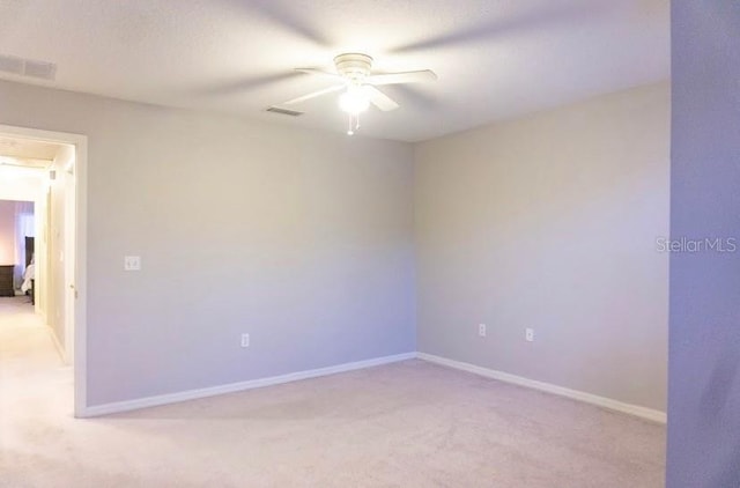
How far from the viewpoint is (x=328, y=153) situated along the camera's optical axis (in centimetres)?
492

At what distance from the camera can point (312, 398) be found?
4016 millimetres

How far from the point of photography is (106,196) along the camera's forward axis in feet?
12.2

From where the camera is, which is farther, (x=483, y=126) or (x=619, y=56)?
(x=483, y=126)

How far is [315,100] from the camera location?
3.87m

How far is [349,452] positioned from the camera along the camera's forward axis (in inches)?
116

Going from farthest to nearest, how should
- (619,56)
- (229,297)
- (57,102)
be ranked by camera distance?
(229,297) > (57,102) > (619,56)

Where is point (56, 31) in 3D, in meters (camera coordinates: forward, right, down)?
(2.59, -1.63, -1.11)

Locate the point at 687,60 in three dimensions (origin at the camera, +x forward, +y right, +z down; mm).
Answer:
(1328, 847, -489)

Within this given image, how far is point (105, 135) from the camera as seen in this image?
3.72 meters

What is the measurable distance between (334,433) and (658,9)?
9.78 ft

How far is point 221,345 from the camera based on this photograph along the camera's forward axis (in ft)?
13.9

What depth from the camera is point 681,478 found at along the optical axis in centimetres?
133

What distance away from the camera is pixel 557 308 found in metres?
4.14

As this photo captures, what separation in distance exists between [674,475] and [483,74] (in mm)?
2603

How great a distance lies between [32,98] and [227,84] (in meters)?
1.35

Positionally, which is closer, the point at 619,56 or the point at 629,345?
the point at 619,56

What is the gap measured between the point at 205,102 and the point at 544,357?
3.49 m

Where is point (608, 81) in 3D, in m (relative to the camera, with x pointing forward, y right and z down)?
(3.43, 1.65, -1.12)

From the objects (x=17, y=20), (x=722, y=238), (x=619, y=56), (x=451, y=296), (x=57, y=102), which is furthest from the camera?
(x=451, y=296)

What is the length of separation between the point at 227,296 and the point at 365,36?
2.56 metres

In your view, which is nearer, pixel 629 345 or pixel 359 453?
pixel 359 453

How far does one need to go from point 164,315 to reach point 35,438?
1163 mm
